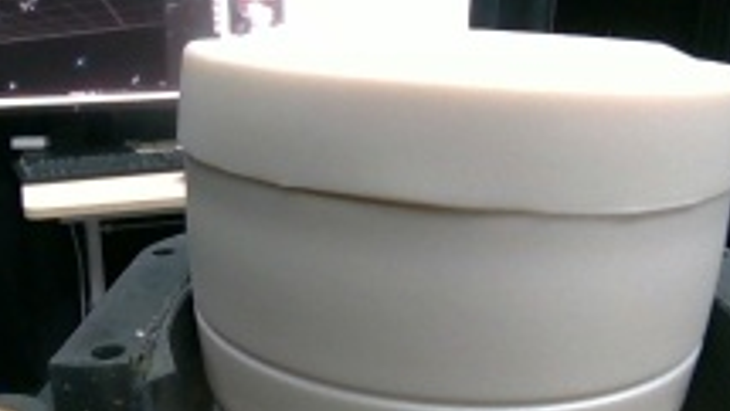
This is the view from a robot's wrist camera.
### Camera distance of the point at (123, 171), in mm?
Around 1567 millimeters.

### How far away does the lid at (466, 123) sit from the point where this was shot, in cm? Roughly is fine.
It's about 5 centimeters away.

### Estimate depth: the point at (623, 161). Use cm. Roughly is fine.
Approximately 5 centimeters.

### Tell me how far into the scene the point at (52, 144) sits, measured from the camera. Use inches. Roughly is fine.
Roughly 70 inches from the viewpoint.

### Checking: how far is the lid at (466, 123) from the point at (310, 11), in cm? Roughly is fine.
~189 centimeters

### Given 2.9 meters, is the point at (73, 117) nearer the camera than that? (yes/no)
Yes

